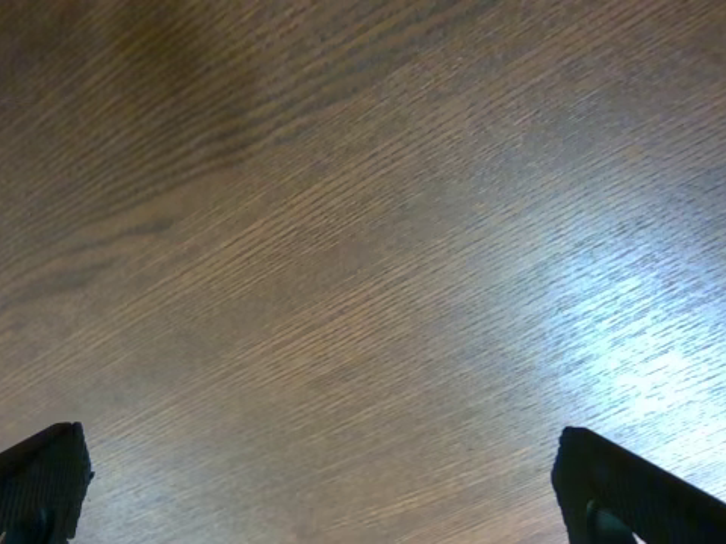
Prompt: how far between pixel x=507, y=38 and pixel x=720, y=44
(in cm) Digits only.
Response: 7.7

Prompt: what is distance of pixel x=465, y=366 to the camera
(in cm) Digits only.
Response: 23.6

Prompt: Tell me how far into the scene pixel x=88, y=77 sits, measured from the camera. (in cm) Digits only.
Response: 19.4

Prompt: I'm wondering how far pixel x=531, y=505 is from pixel x=465, y=366. (in cm) Digits only.
Response: 8.8

Prompt: Pixel x=720, y=44 or pixel x=531, y=505: which one is nearer the camera?
Response: pixel x=720, y=44

Prompt: Which is the more distant of pixel x=103, y=420 and pixel x=507, y=38?
Response: pixel x=103, y=420

Prompt: Is pixel x=180, y=431 less than 60 cm from the camera? True or false?
Response: True.

Prompt: Now find how far pixel x=103, y=420 is from pixel x=180, y=431. (in cm) Digits only.
Response: 4.2

